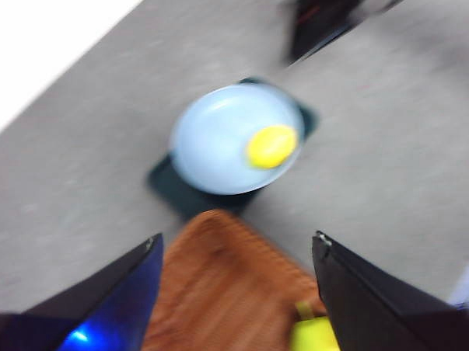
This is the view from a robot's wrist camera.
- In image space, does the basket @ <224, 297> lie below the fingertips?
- Yes.
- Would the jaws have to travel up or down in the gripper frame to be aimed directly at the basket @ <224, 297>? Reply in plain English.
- In the gripper frame, the vertical direction toward the basket @ <224, 297> is down.
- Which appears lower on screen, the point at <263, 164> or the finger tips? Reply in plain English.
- The finger tips are lower in the image.
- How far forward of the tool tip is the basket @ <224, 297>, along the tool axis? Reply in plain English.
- The remaining forward travel before the fingers are even with the basket @ <224, 297> is 270 mm.
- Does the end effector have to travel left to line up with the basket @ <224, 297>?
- yes
